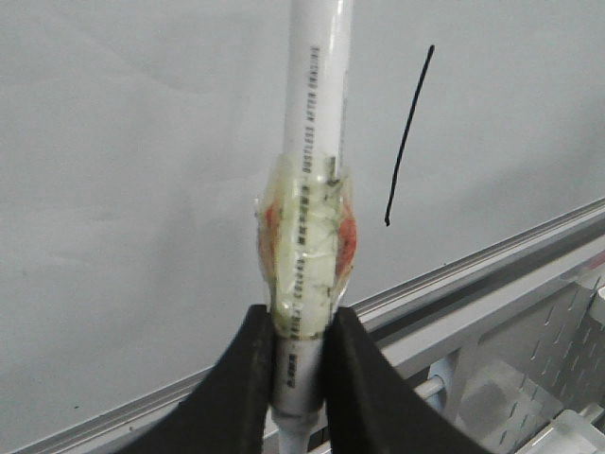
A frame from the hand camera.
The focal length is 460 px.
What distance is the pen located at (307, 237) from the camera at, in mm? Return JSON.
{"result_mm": 111}
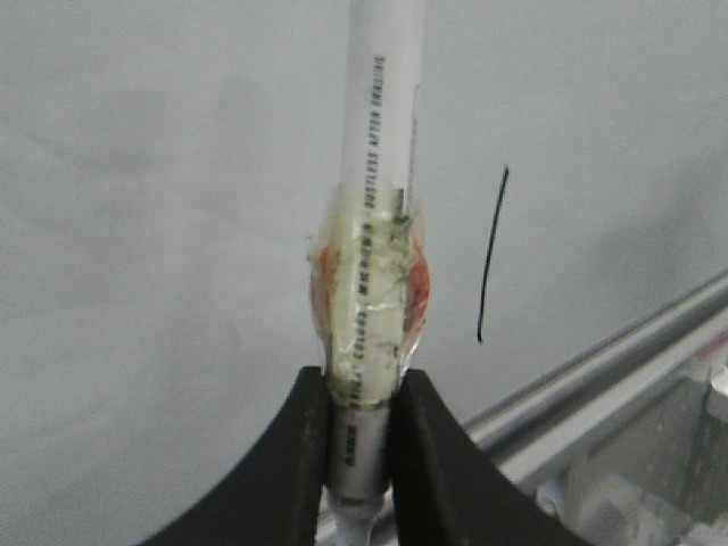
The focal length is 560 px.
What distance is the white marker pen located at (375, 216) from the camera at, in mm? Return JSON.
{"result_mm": 110}
